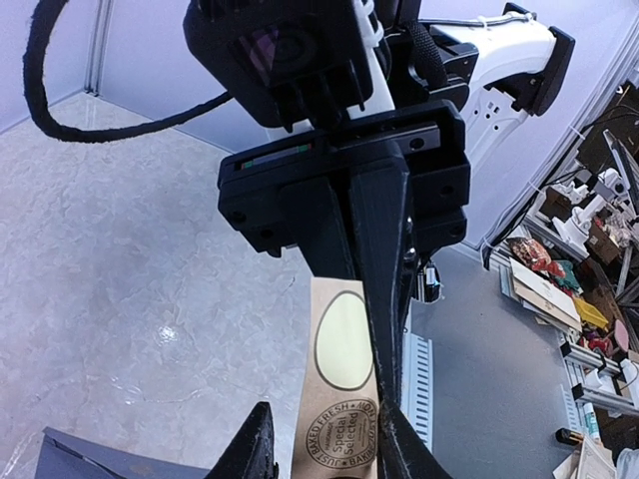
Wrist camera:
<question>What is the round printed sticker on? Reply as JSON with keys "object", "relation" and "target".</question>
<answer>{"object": "round printed sticker", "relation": "on", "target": "tan strip"}</answer>
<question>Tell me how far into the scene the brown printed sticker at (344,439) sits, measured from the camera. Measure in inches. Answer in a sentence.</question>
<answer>Relative to the camera, the brown printed sticker at (344,439) sits at a depth of 3.4 inches.</answer>
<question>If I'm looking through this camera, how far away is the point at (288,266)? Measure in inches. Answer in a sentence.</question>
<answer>In this image, the depth of the point at (288,266) is roughly 20.2 inches.</answer>
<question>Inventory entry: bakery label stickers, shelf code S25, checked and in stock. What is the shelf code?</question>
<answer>Shelf code S25</answer>
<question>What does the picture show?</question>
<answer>A black robot gripper holds a tan strip with a pale oval and a round printed sticker above a pale surface, with cluttered shelves off to the right.</answer>
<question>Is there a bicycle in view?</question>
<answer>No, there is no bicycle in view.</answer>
